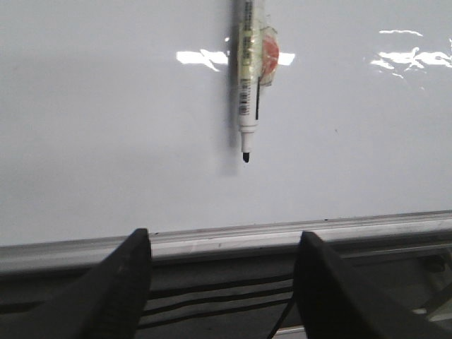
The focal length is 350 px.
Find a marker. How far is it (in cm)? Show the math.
Pixel: (250, 39)
Opposite edges: (239, 80), (258, 81)
Span in pixels = sqrt((258 - 239)^2 + (81 - 80)^2) = 19 px
Actual span ≈ 1.3 cm
Distance = focal length * actual span / span in pixels = 350 * 1.3 / 19 = 23.9 cm
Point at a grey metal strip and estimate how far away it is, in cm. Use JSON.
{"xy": [65, 254], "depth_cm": 25.3}
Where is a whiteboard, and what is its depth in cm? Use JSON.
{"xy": [120, 140], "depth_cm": 24.4}
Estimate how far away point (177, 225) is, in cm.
26.7
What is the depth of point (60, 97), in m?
0.231
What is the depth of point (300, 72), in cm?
25.8
